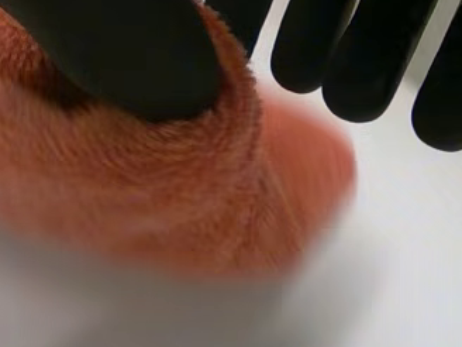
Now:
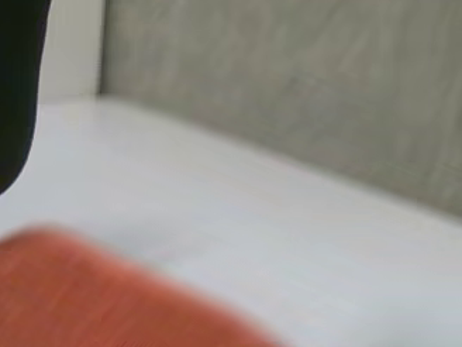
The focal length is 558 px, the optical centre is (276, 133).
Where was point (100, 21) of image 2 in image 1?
out of view
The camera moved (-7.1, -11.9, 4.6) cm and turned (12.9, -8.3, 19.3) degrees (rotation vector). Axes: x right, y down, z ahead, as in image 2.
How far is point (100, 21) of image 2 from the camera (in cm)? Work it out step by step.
Same point in image 1: out of view, so can't triangulate
Estimated depth ≈ 88.4 cm
